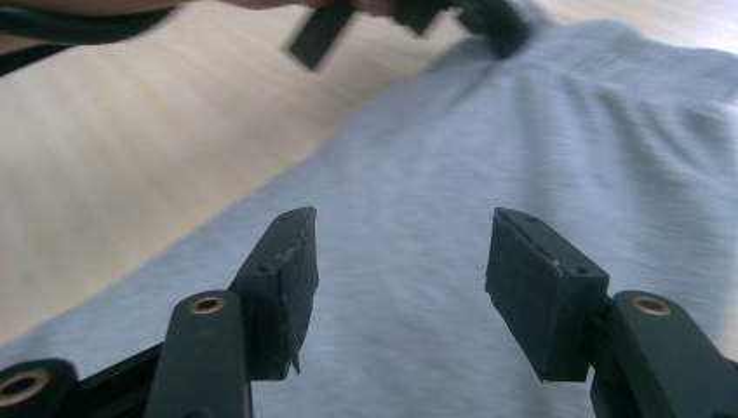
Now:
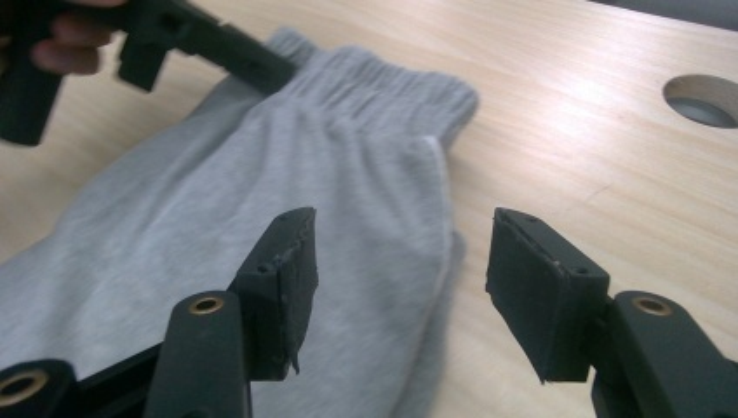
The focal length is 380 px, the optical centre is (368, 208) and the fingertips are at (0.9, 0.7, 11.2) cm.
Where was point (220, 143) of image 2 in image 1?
[469, 95]
